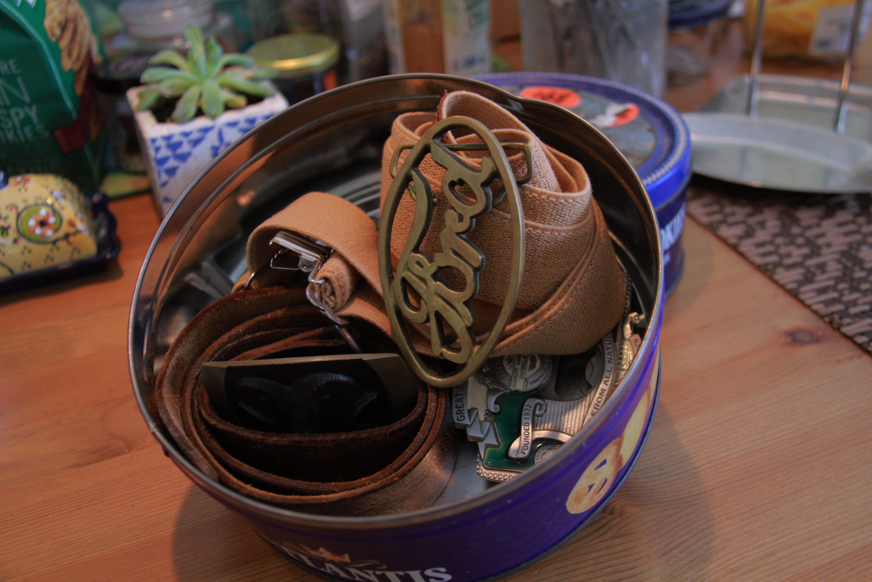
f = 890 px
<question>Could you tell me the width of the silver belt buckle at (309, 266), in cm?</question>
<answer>3.6</answer>
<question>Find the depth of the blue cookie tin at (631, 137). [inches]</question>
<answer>16.9</answer>
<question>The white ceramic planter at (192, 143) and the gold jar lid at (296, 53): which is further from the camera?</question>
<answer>gold jar lid</answer>
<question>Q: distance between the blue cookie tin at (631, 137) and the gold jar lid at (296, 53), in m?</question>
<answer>0.241</answer>
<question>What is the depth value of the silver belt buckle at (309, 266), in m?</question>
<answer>0.337</answer>
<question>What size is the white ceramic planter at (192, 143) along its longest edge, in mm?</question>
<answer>78</answer>
